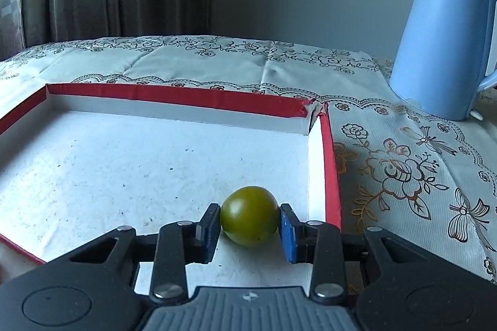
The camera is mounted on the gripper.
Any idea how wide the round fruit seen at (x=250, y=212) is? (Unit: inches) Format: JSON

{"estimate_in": 1.2}

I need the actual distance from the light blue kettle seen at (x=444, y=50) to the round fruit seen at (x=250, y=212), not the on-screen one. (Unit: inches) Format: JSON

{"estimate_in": 14.0}

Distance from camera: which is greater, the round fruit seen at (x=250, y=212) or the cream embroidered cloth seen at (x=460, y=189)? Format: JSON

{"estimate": "cream embroidered cloth"}

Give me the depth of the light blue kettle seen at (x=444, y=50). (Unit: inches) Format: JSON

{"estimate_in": 11.5}

